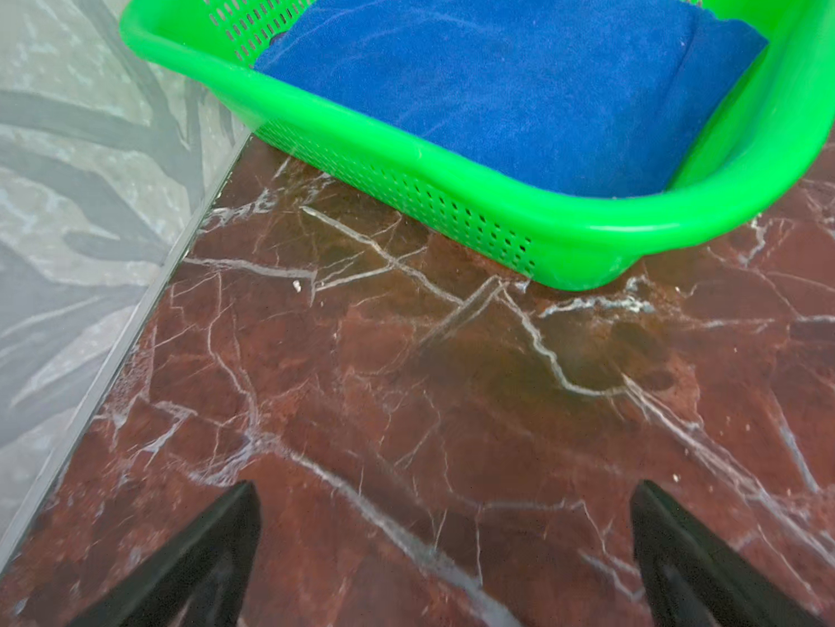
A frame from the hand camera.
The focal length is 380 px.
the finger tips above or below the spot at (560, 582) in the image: above
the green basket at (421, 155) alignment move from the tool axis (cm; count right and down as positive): [-1, -7]
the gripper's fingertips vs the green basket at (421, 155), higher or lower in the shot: lower
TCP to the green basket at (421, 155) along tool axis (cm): 7
